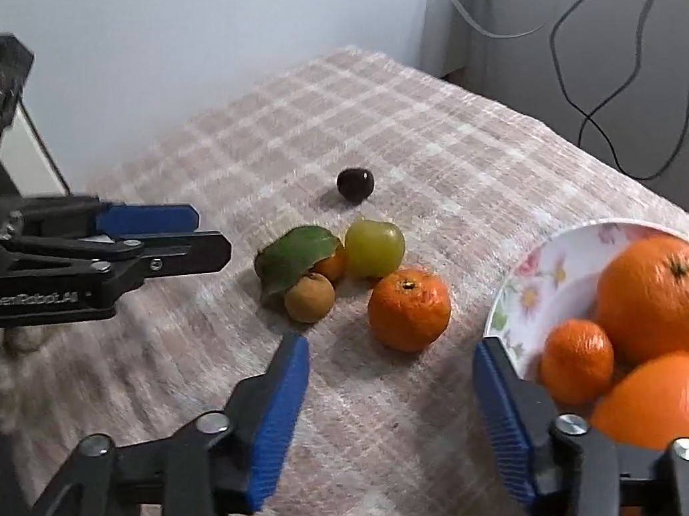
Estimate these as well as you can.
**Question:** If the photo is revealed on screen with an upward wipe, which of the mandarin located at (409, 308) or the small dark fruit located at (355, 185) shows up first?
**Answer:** The mandarin.

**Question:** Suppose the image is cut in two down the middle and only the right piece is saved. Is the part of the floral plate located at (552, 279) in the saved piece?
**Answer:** Yes.

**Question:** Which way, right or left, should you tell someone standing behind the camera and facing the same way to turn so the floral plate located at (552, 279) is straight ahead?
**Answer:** Right.

